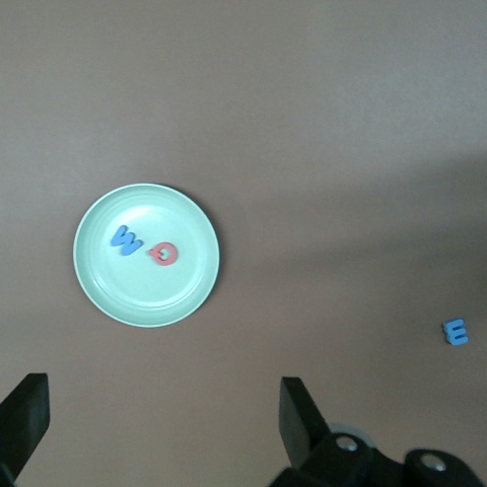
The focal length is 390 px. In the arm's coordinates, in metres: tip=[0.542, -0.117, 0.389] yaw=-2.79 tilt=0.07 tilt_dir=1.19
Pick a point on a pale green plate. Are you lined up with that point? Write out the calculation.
Pale green plate: pixel (146, 254)
Going straight down, the gripper lands at: (196, 252)
Offset right in the image ~ -0.071 m
Offset up in the image ~ -0.002 m
Image right, in the arm's axes = (cos(yaw), sin(yaw)) = (cos(-2.79), sin(-2.79)) = (-0.939, -0.344)
Image up, in the arm's axes = (-sin(yaw), cos(yaw)) = (0.344, -0.939)
Move = offset right * image right + offset up * image up = -0.071 * (-0.939, -0.344) + (-0.002) * (0.344, -0.939) = (0.066, 0.026) m
Goal = tip + move = (0.542, -0.117) + (0.066, 0.026) = (0.608, -0.091) m
Length of the move = sqrt(0.066**2 + 0.026**2) = 0.071 m
Lined up (within 0.02 m)? 0.071 >= 0.02, so no
